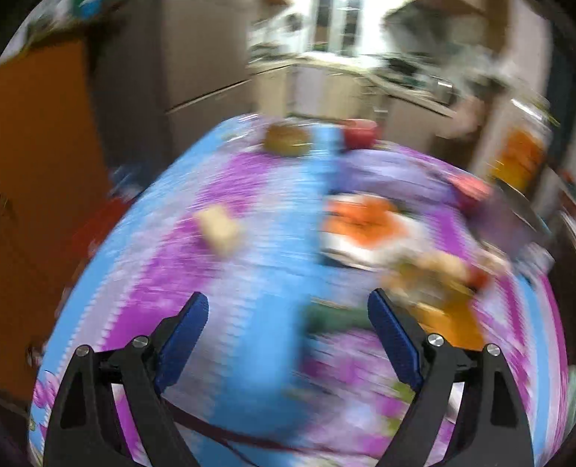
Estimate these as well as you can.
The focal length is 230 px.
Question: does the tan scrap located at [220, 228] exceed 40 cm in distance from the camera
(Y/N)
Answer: N

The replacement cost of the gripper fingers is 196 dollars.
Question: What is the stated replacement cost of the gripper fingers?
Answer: 196 dollars

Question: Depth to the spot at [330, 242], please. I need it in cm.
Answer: 20.2 cm

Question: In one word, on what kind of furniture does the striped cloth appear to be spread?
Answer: Table

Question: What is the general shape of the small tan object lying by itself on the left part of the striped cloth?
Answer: It is roughly rectangular.

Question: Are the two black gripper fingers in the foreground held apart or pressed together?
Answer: The two black gripper fingers are held apart.

